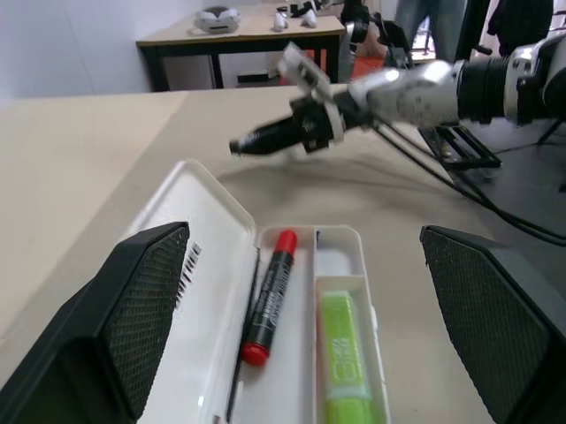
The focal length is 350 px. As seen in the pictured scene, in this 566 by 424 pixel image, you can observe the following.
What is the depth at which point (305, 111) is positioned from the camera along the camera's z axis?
38.5 cm

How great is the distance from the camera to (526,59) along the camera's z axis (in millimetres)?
291

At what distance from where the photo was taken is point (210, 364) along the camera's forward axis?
19.2cm

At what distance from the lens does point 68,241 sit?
0.338 m

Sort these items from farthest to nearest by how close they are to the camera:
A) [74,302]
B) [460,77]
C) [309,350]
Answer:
1. [460,77]
2. [309,350]
3. [74,302]

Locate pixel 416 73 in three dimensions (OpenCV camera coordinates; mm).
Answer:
(132, -137, 343)

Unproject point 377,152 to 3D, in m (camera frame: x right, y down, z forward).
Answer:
(0.119, -0.075, 0.438)

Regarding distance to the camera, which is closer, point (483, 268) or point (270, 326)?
point (483, 268)

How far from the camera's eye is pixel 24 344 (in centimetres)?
24.5

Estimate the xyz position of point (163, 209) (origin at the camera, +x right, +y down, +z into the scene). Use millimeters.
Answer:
(-70, -1, 205)

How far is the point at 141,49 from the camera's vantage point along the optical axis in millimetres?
1130

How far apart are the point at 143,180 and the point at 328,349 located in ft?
1.042

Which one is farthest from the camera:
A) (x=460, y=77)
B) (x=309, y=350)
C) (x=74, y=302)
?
(x=460, y=77)

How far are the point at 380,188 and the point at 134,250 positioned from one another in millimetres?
328

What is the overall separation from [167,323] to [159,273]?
14 mm

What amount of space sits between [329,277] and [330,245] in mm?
50

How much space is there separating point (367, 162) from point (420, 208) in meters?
0.104

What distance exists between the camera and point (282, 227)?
0.995ft

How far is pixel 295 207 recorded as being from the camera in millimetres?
354

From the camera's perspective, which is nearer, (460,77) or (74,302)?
(74,302)

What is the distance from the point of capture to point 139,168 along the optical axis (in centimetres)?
46.2

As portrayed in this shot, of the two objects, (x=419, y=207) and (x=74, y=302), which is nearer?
(x=74, y=302)

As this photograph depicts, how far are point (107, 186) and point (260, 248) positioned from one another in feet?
0.791
